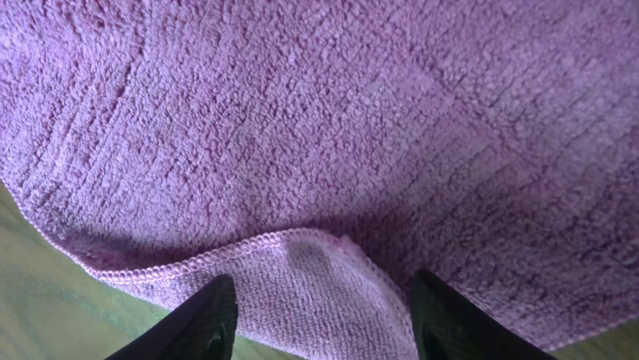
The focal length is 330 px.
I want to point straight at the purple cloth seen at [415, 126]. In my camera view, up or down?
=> Go up.
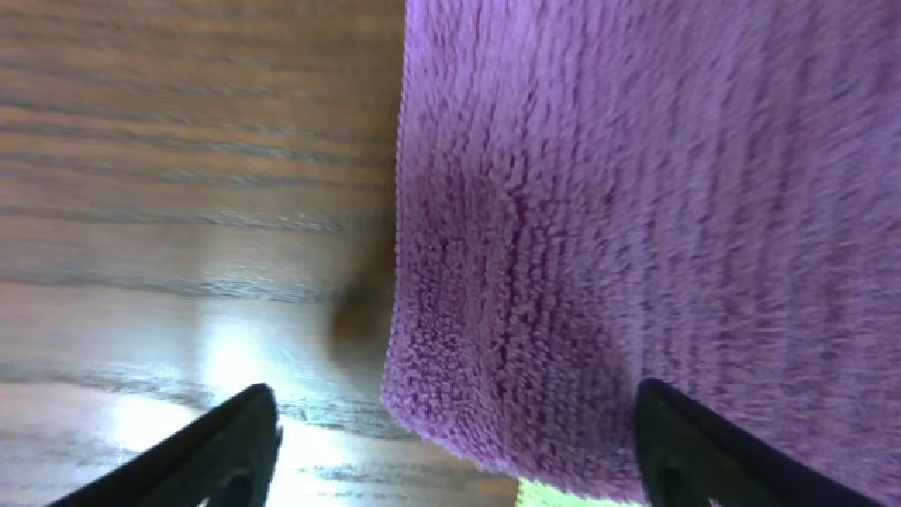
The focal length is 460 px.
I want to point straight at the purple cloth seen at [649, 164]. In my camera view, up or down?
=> Go up.
